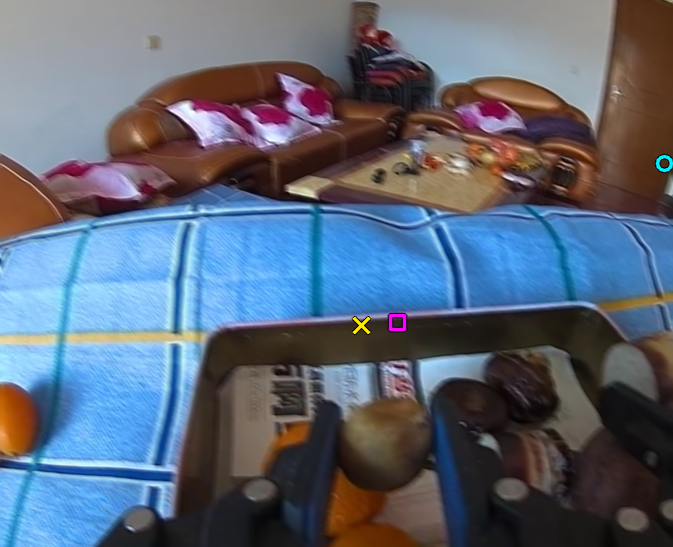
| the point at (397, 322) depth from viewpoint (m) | 0.184 |
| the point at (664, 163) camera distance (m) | 2.930 |
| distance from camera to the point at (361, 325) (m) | 0.183 |
